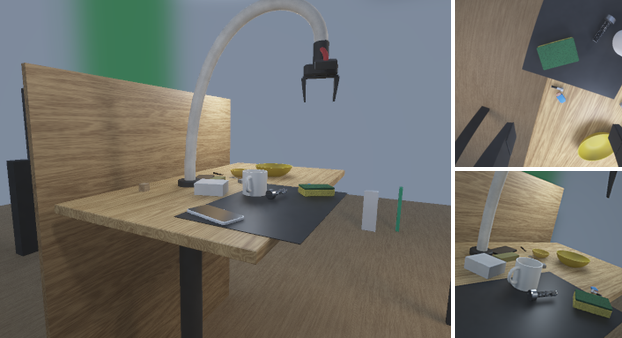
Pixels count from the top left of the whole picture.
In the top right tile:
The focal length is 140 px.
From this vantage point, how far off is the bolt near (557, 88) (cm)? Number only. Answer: 41.2
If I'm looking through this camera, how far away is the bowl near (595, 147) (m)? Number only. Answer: 0.507
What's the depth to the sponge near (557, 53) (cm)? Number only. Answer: 35.0
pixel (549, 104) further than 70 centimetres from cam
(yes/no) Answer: No
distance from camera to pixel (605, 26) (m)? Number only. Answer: 0.309
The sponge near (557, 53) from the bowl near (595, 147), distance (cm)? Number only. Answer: 43.0
